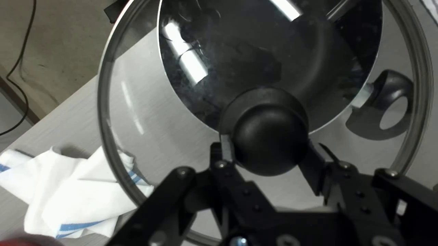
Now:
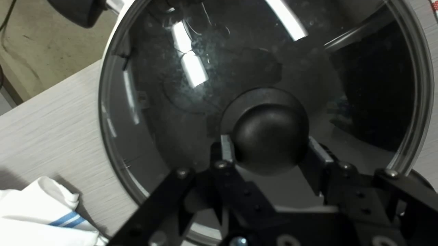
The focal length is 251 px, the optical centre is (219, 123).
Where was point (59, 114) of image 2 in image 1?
[111, 91]
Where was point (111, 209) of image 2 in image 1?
[161, 166]
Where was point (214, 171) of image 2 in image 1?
on the gripper
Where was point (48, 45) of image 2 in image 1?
[62, 69]
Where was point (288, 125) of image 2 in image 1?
moved
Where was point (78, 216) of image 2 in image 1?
[135, 175]
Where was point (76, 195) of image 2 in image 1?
[131, 158]
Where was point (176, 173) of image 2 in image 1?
on the gripper
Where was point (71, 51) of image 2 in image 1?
[83, 72]
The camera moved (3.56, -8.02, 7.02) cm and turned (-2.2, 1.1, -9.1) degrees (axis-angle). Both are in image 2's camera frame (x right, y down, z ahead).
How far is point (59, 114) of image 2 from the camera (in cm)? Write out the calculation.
In image 1: (111, 91)
Lens distortion: small
Without the rotation = (111, 91) rotated by (2.2, -1.1, 9.1) degrees = (112, 64)
Disparity in x = 112 - 59 = 53 px
Pixels from centre = 112 - 219 = -107 px
Depth = (focal length · move right - pixels from centre · move ahead) / disparity = (251 · 3.56 - (-107) · 7.02) / 53 = (893.56 - (-751.14)) / 53 = 1644.7 / 53 = 31.0 cm
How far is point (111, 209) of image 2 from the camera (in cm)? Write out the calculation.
In image 1: (161, 166)
Lens distortion: small
Without the rotation = (161, 166) rotated by (2.2, -1.1, 9.1) degrees = (151, 146)
Disparity in y = 146 - 209 = -63 px
Pixels from centre = 146 - 123 = 23 px
Depth = (focal length · move down - pixels from centre · move ahead) / disparity = (251 · (-8.02) - 23 · 7.02) / (-63) = (-2013.02 - 161.46) / (-63) = -2174.48 / (-63) = 34.5 cm
